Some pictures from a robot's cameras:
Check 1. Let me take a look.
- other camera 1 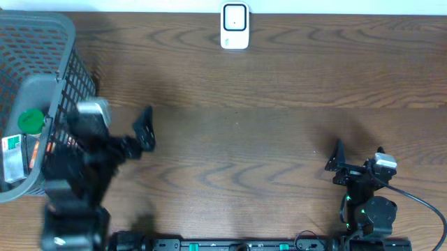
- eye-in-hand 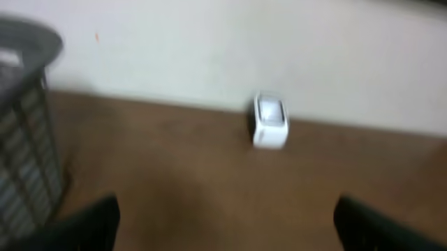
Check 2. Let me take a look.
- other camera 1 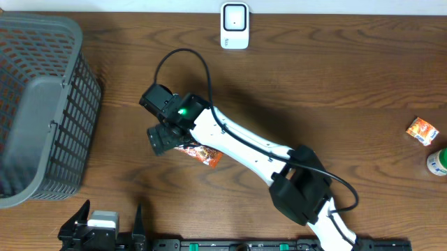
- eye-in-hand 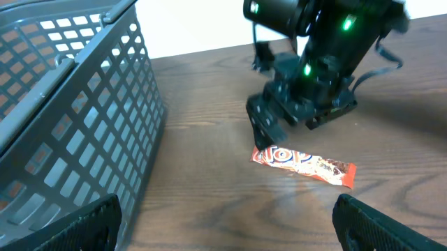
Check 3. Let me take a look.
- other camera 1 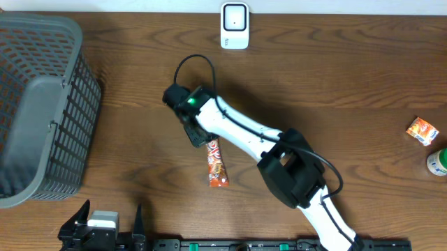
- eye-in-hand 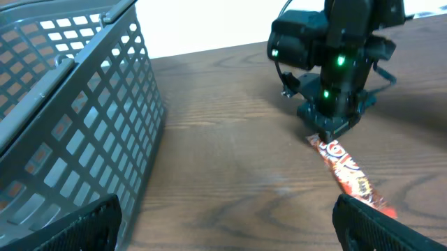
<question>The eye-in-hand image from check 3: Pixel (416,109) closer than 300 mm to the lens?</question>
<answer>no</answer>
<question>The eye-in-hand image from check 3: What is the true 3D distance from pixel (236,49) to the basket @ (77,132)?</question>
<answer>They're about 576 mm apart.</answer>
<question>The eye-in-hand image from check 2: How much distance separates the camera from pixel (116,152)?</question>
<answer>Looks like 306 mm.</answer>
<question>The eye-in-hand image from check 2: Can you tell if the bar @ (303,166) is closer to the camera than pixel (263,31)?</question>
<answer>yes</answer>
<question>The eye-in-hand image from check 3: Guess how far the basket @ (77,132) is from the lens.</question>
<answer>244 mm from the camera.</answer>
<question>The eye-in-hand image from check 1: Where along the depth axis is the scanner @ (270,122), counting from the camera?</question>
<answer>576 mm from the camera.</answer>
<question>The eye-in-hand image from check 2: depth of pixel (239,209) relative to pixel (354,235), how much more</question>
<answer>Approximately 295 mm.</answer>
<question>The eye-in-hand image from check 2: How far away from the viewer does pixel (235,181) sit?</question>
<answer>About 412 mm from the camera.</answer>
